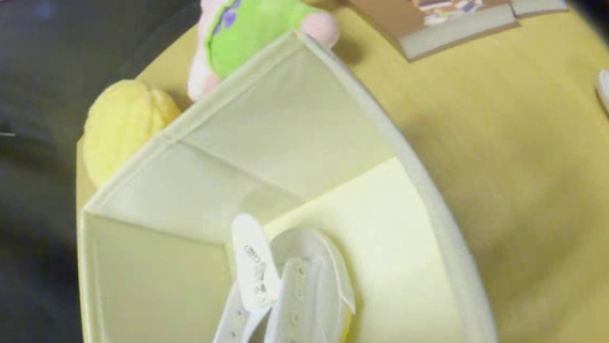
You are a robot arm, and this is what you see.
The camera is separated from the spot at (307, 149) by 229 mm.
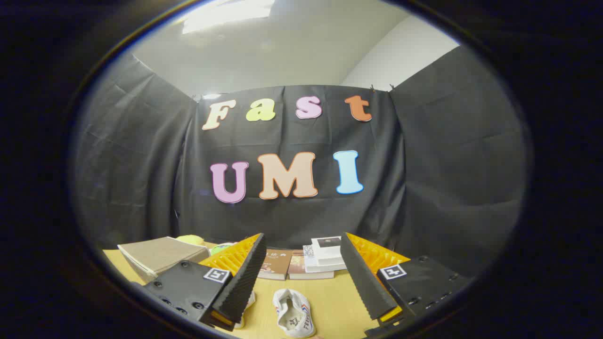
The camera is separated from the spot at (248, 84) by 1169 mm.
